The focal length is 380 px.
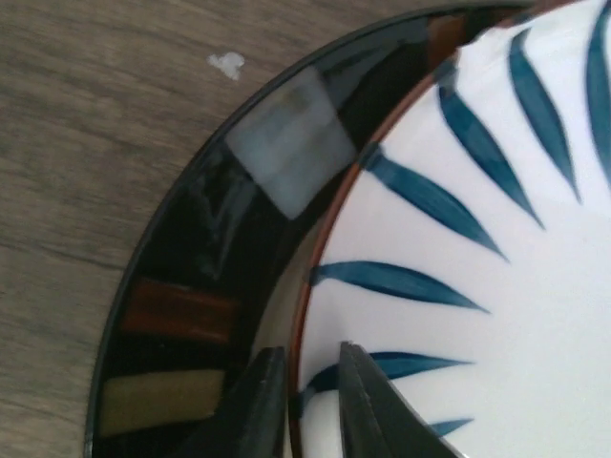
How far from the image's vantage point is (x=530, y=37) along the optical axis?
12.2 centimetres

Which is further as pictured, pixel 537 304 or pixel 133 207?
pixel 537 304

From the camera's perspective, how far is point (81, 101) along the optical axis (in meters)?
0.10

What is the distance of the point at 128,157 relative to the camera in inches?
4.17

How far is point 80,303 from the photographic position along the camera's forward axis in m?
0.10

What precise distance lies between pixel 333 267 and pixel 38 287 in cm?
8.1

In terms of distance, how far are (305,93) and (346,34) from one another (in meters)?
0.02

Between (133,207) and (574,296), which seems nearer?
(133,207)

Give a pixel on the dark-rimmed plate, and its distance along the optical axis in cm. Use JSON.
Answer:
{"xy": [191, 277], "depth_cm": 11.1}

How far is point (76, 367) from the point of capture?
0.334 feet

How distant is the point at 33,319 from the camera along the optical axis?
100 mm

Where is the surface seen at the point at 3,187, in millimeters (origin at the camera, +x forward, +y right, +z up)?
(100, -83, 12)

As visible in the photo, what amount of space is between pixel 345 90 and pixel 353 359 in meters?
0.08

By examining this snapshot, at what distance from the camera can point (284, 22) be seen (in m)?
0.12

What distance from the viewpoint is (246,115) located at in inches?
4.48

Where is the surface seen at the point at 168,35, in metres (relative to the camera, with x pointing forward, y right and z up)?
(0.109, -0.041, 0.058)

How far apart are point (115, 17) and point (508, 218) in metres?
0.14
